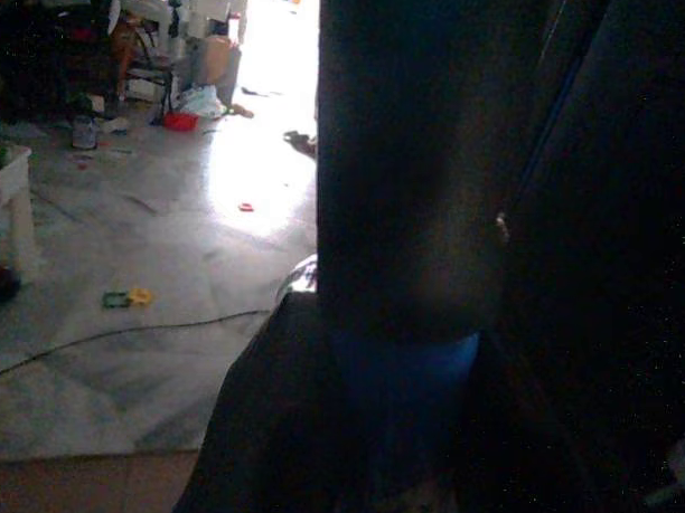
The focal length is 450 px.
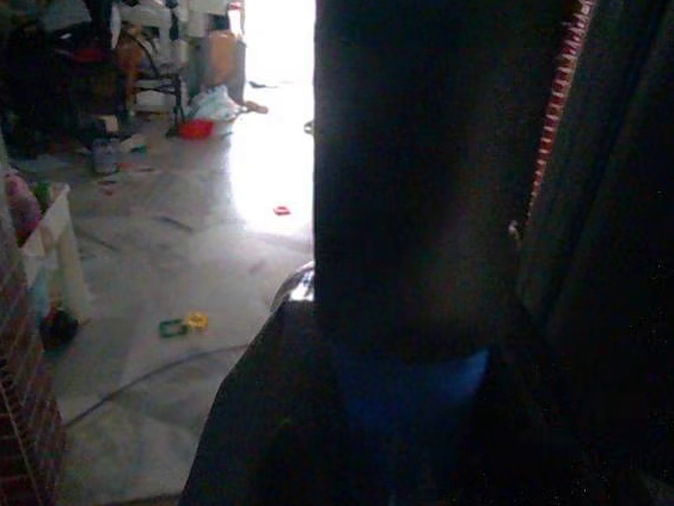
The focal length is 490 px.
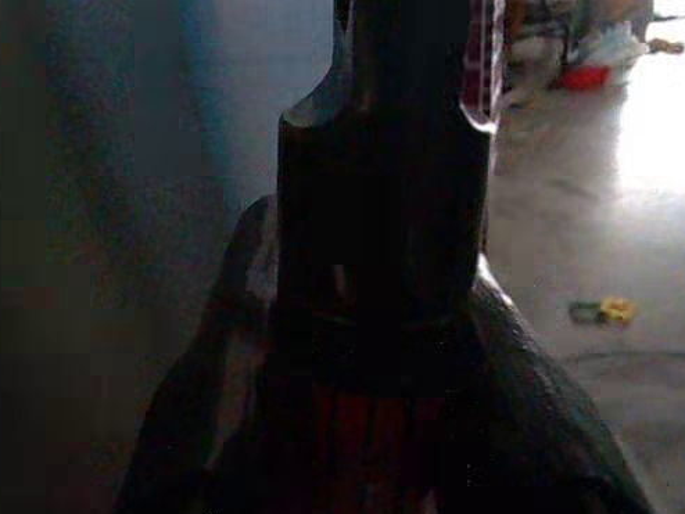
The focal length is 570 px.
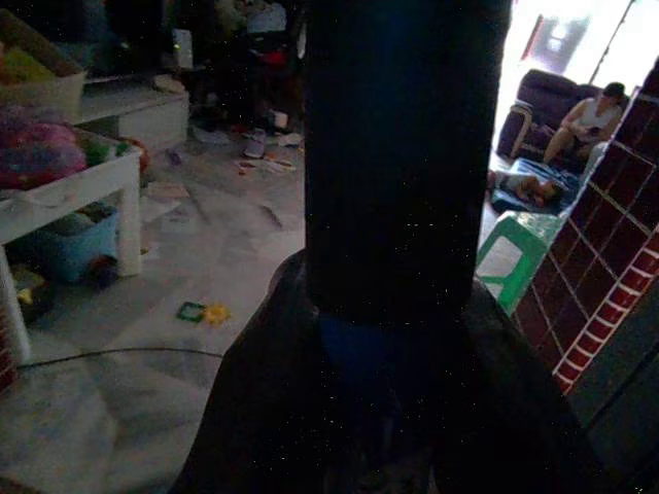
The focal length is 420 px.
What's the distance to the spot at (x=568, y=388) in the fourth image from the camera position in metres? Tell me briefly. Around 0.440 m.
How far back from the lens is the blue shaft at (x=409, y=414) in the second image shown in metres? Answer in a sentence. I'd say 0.066 m.
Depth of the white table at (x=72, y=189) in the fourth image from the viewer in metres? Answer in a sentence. The depth is 0.906 m.
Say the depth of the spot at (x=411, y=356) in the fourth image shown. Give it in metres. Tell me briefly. Looks like 0.062 m.
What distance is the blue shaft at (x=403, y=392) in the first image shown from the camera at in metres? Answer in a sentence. I'd estimate 0.066 m.
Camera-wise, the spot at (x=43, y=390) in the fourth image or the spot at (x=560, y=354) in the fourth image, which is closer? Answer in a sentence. The spot at (x=560, y=354) in the fourth image is nearer the lens.
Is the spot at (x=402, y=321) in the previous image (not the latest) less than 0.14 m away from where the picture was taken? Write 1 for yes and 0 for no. 1
